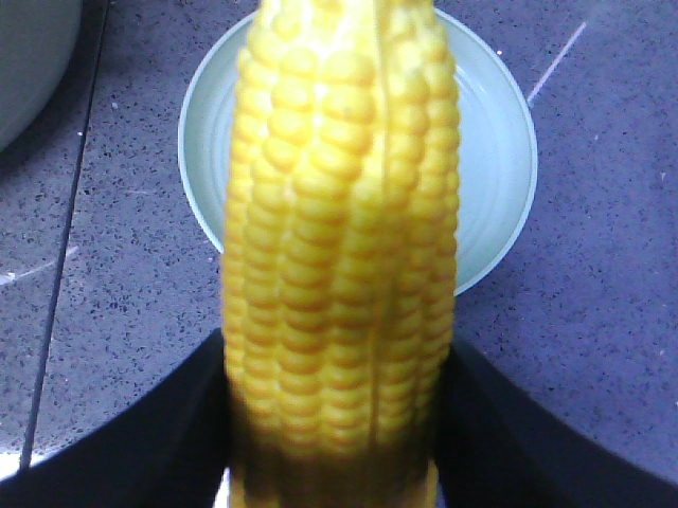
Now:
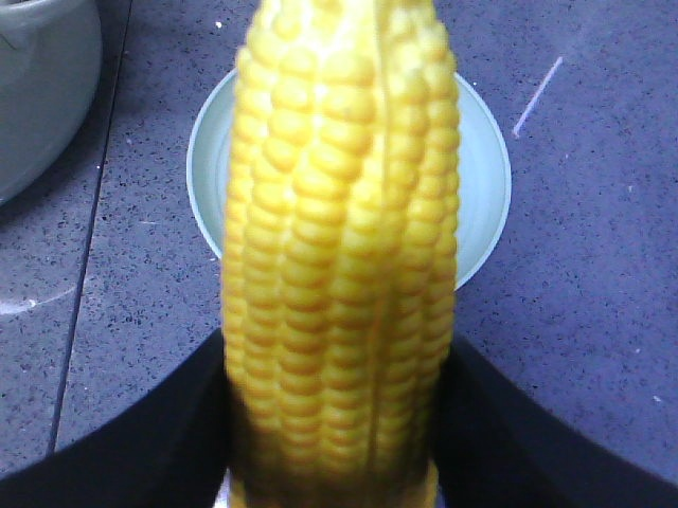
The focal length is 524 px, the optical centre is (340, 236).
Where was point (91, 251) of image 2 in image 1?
[72, 228]
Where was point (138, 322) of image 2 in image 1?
[123, 308]
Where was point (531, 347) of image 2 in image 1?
[548, 346]
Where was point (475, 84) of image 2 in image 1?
[500, 53]
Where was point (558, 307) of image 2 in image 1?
[580, 304]
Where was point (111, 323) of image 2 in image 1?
[94, 309]
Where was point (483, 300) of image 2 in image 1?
[499, 293]
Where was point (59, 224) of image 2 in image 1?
[37, 198]
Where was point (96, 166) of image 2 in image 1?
[78, 133]
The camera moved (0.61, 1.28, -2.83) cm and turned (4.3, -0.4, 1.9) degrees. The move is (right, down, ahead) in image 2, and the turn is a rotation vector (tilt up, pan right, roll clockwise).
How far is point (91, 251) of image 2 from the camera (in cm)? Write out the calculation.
In image 1: (72, 228)
Lens distortion: small
Corrected for the turn = (72, 228) rotated by (-4.3, 0.4, -1.9) degrees = (77, 276)
Disparity in y = 276 - 251 = 25 px
Pixels from centre = 276 - 236 = 40 px
Depth = (focal length * move down - pixels from centre * move ahead) / disparity = (524 * 1.28 - 40 * (-2.83)) / 25 = (670.72 - (-113.2)) / 25 = 783.92 / 25 = 31.4 cm
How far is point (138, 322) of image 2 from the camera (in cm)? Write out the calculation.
In image 1: (123, 308)
Lens distortion: small
Corrected for the turn = (123, 308) rotated by (-4.3, 0.4, -1.9) degrees = (128, 356)
Disparity in y = 356 - 322 = 34 px
Pixels from centre = 356 - 236 = 120 px
Depth = (focal length * move down - pixels from centre * move ahead) / disparity = (524 * 1.28 - 120 * (-2.83)) / 34 = (670.72 - (-339.6)) / 34 = 1010.32 / 34 = 29.7 cm
